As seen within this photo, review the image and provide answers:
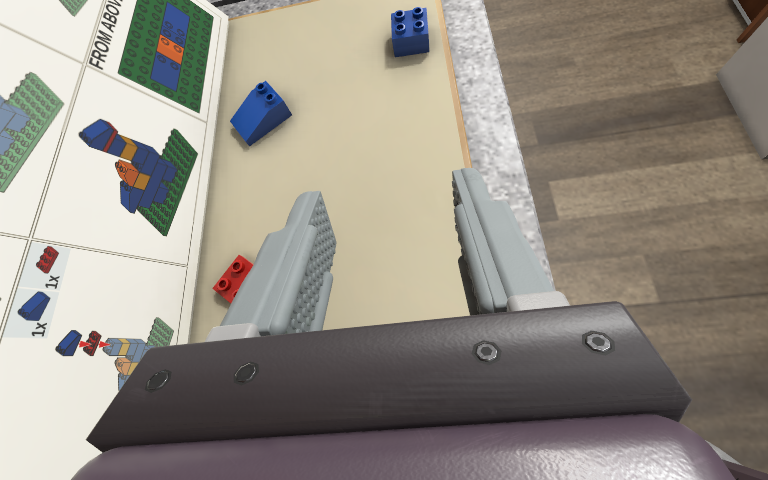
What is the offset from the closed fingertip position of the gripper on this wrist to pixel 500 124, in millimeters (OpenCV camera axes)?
(94, -82, 140)

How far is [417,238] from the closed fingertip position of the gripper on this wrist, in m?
0.11

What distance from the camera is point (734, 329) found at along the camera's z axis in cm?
98.9

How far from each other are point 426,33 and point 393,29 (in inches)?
1.18

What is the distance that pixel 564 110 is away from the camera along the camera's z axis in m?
1.32

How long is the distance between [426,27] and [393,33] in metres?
0.03

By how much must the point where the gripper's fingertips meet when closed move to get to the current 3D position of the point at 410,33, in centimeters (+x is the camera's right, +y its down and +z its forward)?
(2.0, -16.4, 15.0)

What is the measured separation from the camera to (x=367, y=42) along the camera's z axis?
0.33 meters

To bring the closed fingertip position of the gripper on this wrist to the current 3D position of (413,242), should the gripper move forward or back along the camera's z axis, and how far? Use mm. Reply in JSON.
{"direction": "forward", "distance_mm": 104}

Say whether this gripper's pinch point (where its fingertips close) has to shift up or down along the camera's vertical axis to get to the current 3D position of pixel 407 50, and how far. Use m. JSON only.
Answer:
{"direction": "up", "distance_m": 0.156}

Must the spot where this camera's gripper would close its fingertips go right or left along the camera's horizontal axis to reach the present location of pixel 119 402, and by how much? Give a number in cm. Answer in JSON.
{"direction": "left", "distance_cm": 5.1}

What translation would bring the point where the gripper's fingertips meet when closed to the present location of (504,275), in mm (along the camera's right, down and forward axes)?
(27, 22, -66)

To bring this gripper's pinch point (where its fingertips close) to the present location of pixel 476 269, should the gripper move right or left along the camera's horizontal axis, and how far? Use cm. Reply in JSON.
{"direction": "right", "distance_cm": 2.2}

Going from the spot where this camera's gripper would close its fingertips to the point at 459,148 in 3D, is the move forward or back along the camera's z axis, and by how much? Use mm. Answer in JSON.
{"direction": "forward", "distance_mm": 125}

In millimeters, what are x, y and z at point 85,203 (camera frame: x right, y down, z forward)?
(-195, -24, 230)

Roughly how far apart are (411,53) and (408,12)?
34 mm

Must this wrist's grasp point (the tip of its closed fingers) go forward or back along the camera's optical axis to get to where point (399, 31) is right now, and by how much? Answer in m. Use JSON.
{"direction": "forward", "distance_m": 0.148}

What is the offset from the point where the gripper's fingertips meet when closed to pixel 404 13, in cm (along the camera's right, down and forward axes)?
(1.5, -18.3, 15.4)

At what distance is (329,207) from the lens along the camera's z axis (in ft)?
0.92

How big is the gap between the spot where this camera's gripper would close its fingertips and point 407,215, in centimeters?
11.4
